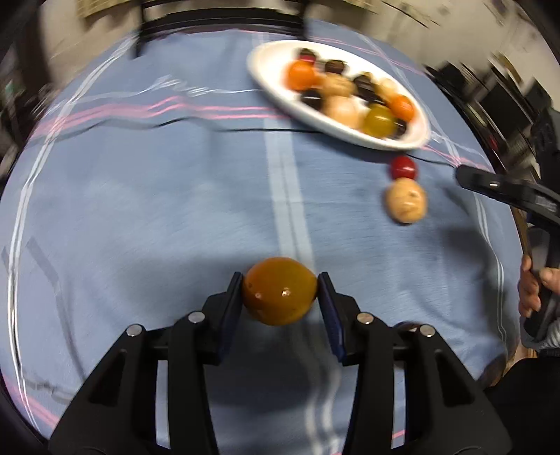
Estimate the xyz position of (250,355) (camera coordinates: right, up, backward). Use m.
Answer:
(-0.019, -0.085, -0.118)

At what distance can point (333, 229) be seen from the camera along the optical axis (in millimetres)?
172

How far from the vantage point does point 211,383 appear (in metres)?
0.10

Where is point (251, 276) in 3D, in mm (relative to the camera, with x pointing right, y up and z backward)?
(-15, -28, -107)

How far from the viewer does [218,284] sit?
13.5cm

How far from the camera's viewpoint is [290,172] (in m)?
0.19

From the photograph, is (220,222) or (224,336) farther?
(220,222)

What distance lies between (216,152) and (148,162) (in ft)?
0.21

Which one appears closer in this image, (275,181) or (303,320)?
(303,320)

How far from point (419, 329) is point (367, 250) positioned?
108mm

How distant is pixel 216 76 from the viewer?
0.23 m

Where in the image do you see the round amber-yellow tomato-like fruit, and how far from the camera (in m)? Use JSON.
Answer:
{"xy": [279, 291], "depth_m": 0.099}

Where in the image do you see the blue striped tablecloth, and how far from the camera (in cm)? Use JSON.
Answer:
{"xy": [175, 210], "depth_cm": 14.8}

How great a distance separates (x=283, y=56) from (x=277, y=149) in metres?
0.19

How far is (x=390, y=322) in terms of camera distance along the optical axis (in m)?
0.14

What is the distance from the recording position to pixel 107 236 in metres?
0.13

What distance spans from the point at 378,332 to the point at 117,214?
185mm

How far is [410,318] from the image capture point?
14.7 cm
